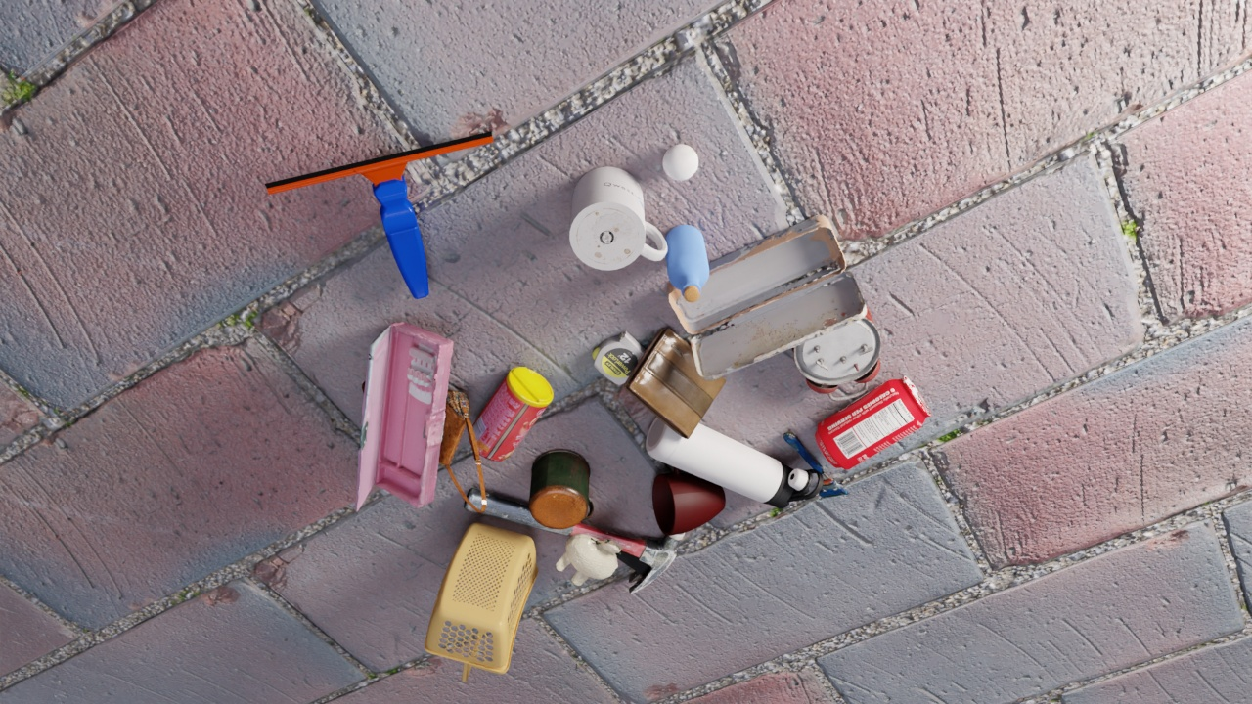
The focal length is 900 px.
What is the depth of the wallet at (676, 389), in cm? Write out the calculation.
Edge pixels: (645, 352), (709, 408)
Physical size ≈ 11.0 cm
Size in pixels = sqrt((709 - 645)^2 + (408 - 352)^2) = 85 px
Distance from the camera = focal length * physical size / size in pixels = 900 * 11.0 / 85 = 116.5 cm
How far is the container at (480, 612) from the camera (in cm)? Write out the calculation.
Edge pixels: (507, 529), (463, 680)
Physical size ≈ 22.8 cm
Size in pixels = sqrt((507 - 463)^2 + (680 - 529)^2) = 157 px
Distance from the camera = focal length * physical size / size in pixels = 900 * 22.8 / 157 = 130.7 cm
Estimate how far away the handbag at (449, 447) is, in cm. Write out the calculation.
Edge pixels: (450, 388), (471, 509)
Physical size ≈ 15.7 cm
Size in pixels = sqrt((471 - 450)^2 + (509 - 388)^2) = 123 px
Distance from the camera = focal length * physical size / size in pixels = 900 * 15.7 / 123 = 114.9 cm
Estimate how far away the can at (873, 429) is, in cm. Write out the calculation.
Edge pixels: (822, 455), (922, 396)
Physical size ≈ 15.5 cm
Size in pixels = sqrt((922 - 822)^2 + (455 - 396)^2) = 116 px
Distance from the camera = focal length * physical size / size in pixels = 900 * 15.5 / 116 = 120.3 cm
